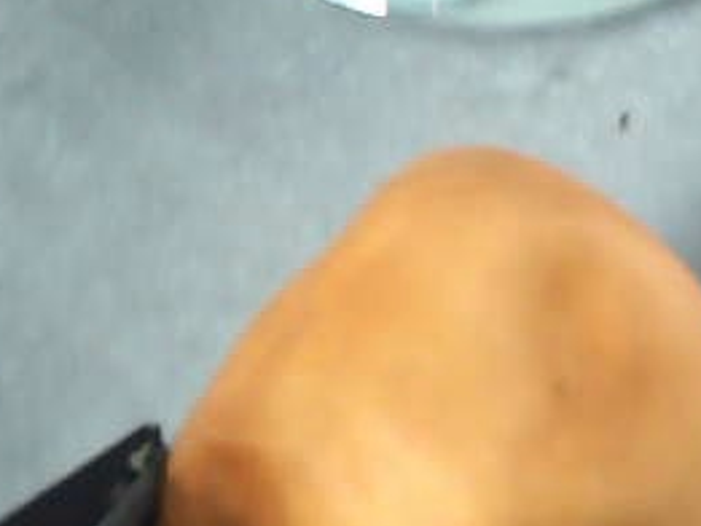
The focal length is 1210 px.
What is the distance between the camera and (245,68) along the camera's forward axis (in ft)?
1.189

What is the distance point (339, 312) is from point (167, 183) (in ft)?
0.855

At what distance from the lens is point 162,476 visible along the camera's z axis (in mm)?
121

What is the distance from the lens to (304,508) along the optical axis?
9.3 centimetres

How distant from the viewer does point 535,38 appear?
1.202 feet

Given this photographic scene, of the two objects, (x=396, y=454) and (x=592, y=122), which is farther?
(x=592, y=122)

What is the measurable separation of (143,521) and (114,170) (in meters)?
0.249

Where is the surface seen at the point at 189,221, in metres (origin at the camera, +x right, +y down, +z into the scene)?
(-0.046, -0.012, 0.354)

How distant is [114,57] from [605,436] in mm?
292

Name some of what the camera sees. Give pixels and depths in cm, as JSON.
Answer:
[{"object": "potato", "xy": [447, 508], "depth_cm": 9.0}]

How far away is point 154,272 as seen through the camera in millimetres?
351

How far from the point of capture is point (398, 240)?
10.6 cm

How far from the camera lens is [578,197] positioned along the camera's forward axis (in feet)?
0.368

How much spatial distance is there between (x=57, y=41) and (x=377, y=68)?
0.307ft

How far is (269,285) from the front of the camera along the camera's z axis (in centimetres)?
35.2

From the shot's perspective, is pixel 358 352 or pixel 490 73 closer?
pixel 358 352

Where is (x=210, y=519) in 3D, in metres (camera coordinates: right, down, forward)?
(-0.011, 0.021, 0.102)
